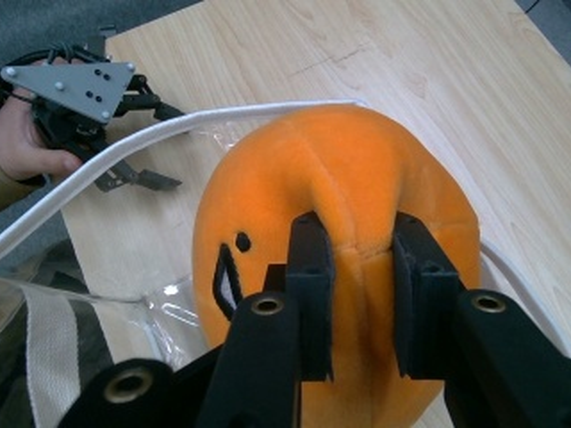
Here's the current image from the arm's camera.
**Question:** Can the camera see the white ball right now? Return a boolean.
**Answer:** False

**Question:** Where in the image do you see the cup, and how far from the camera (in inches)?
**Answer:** I can't see the cup here.

